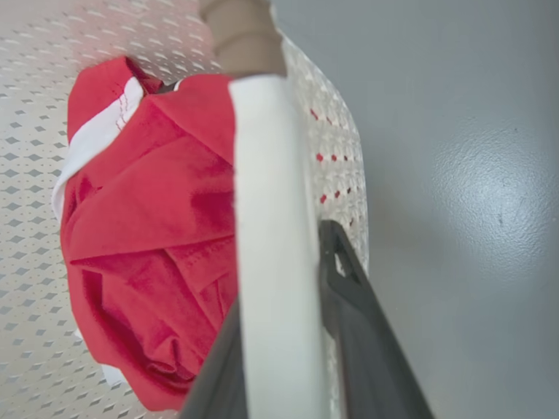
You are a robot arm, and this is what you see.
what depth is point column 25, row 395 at About 0.225 metres.
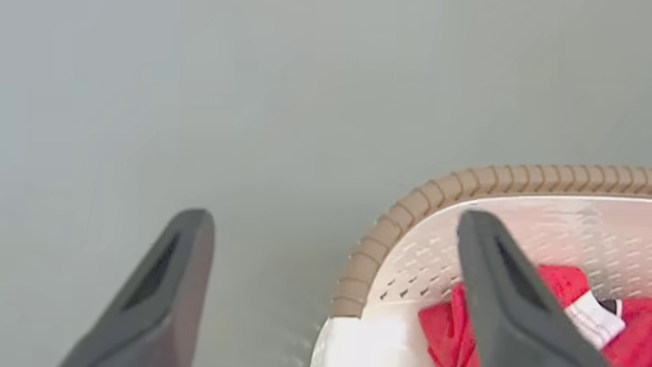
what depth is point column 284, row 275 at About 0.336 metres.
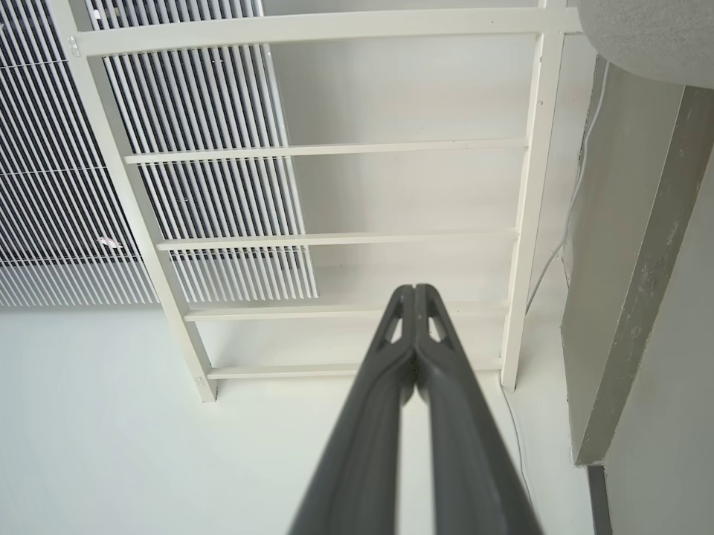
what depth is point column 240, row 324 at About 1.111 metres.
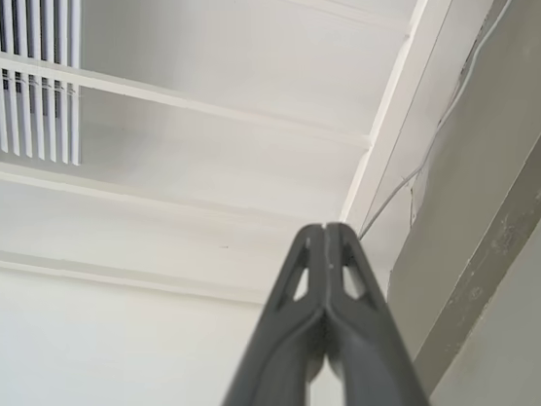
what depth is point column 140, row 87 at About 0.737 metres.
